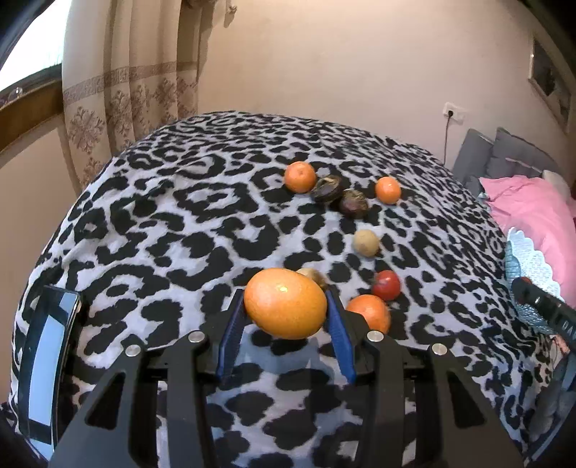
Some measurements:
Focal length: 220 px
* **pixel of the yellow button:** Yellow button not found
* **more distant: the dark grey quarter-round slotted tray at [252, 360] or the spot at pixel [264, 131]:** Not in this picture
* **tomato in view:** Yes
